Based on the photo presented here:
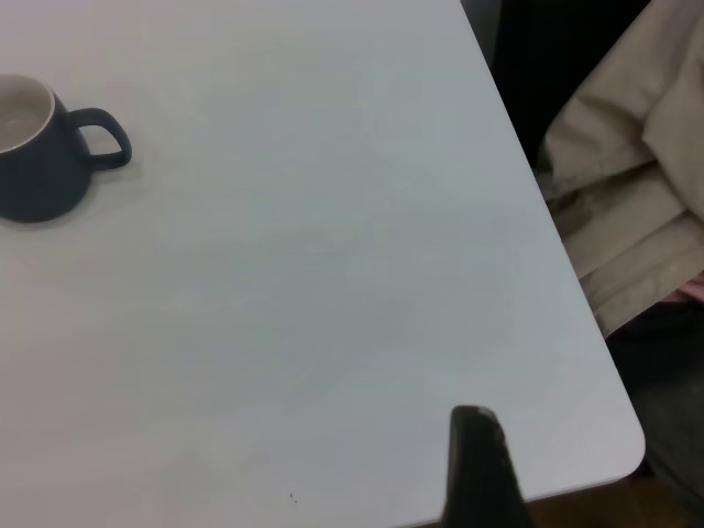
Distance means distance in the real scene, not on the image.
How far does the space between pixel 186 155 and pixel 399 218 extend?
193 millimetres

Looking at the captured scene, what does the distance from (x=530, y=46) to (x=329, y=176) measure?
324 mm

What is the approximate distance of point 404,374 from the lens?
493 millimetres

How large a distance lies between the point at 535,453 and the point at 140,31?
0.519 m

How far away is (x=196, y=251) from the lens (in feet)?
1.756

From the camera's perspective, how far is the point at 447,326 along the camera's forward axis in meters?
0.513

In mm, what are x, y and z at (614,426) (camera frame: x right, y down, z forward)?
(191, 112, 481)

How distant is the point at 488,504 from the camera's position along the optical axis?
9.2 centimetres

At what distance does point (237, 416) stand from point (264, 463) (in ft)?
0.127

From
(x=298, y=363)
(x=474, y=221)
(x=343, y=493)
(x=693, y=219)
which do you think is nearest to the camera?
(x=343, y=493)

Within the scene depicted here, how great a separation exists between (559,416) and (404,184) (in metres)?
0.226

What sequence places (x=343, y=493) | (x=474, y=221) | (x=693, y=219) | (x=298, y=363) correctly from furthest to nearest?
(x=693, y=219) → (x=474, y=221) → (x=298, y=363) → (x=343, y=493)

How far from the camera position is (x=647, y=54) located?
0.603 metres

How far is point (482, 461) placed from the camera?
10.3 cm

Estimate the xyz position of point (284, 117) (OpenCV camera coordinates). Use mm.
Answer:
(-56, -138, 606)

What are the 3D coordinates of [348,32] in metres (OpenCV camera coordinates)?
(0.002, -0.234, 0.661)

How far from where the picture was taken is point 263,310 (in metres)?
0.513

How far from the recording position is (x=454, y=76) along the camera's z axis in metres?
0.639

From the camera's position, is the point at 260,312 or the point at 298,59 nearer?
the point at 260,312

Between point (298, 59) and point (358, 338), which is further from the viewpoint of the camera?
point (298, 59)

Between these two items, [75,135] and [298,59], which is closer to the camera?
[75,135]

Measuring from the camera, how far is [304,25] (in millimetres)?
663

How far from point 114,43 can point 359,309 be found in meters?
0.358
